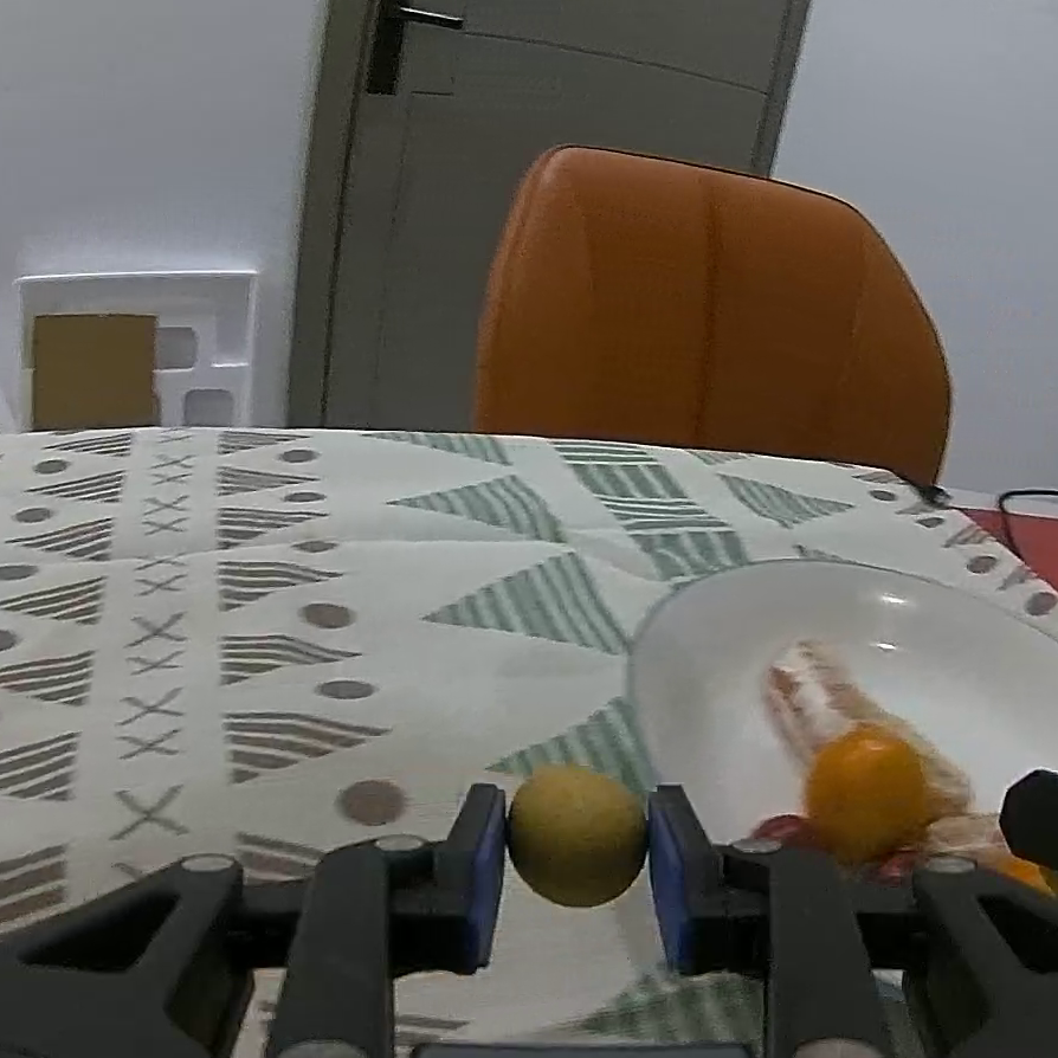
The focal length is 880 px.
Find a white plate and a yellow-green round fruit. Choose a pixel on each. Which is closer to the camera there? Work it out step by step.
White plate: pixel (1006, 702), depth ≈ 30.9 cm
Yellow-green round fruit: pixel (579, 840), depth ≈ 13.4 cm
Depths: 13.4 < 30.9
Answer: yellow-green round fruit
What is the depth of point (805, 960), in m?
0.077
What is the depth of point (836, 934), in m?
0.081
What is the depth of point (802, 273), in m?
0.755
